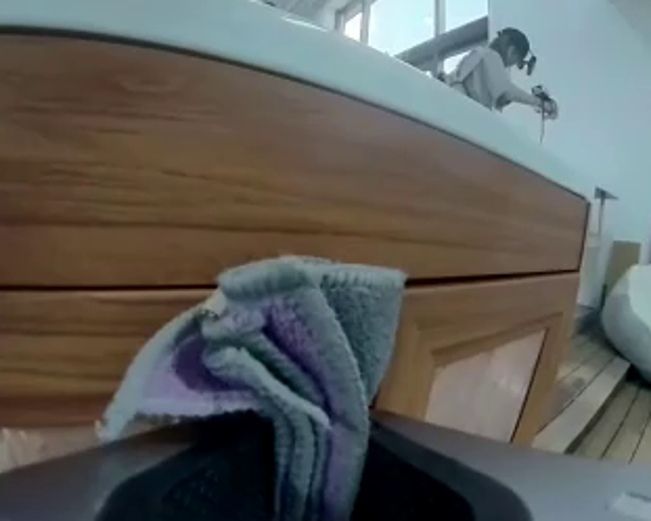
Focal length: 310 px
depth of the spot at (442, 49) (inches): 130.2
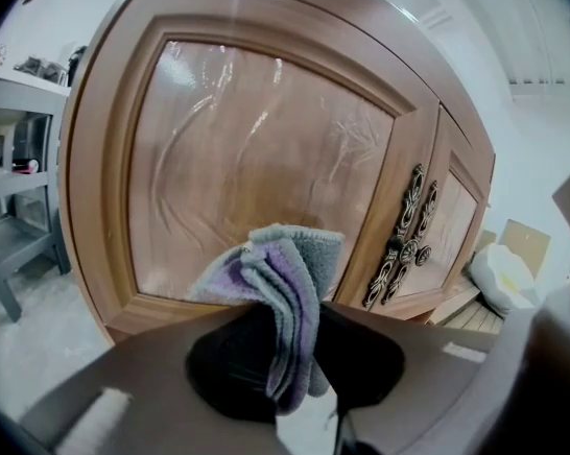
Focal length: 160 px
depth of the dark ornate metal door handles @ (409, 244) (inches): 4.1
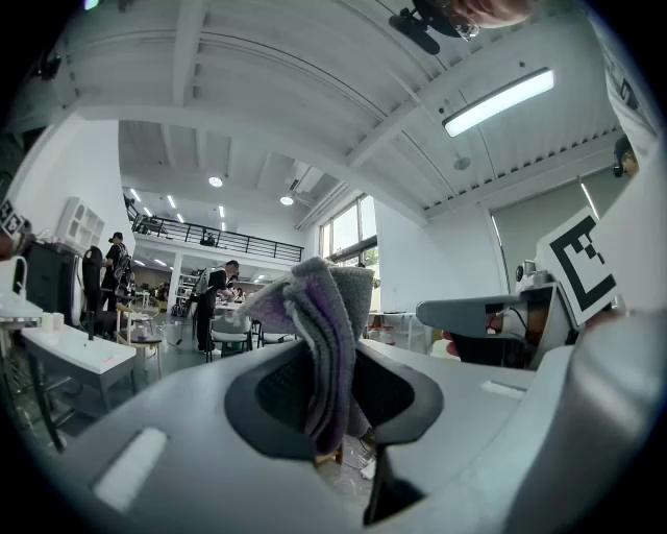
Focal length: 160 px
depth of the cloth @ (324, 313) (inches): 3.3
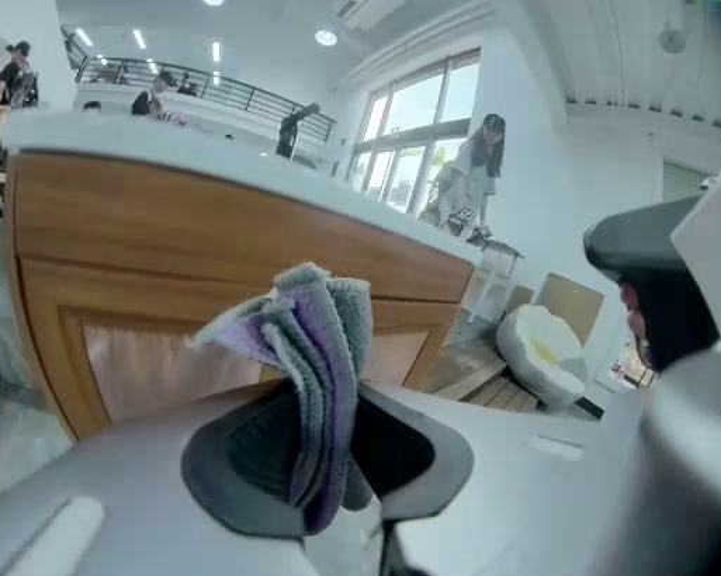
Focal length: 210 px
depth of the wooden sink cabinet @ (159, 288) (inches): 4.5
